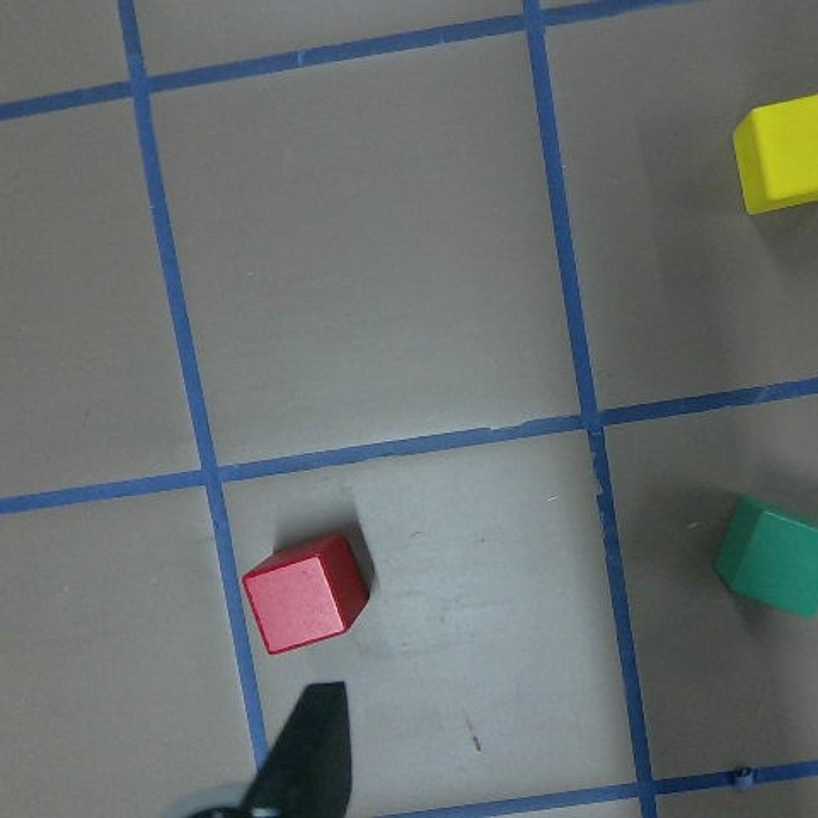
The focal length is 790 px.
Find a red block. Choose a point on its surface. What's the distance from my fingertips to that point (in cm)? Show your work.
Where the fingertips would meet: pixel (583, 694), depth ≈ 16.0 cm
Red block: pixel (307, 595), depth ≈ 44.7 cm
Forward = object depth - fingertip depth = 44.7 - 16.0 = 28.7 cm
Right of the fingertips ≈ -13.5 cm
Down from the fingertips ≈ 4.8 cm
Total distance = sqrt(forward^2 + right^2 + down^2) = sqrt(28.7^2 + (-13.5)^2 + 4.8^2) = 32.1 cm
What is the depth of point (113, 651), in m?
0.506
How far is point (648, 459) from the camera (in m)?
0.485
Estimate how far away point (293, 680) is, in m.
0.506
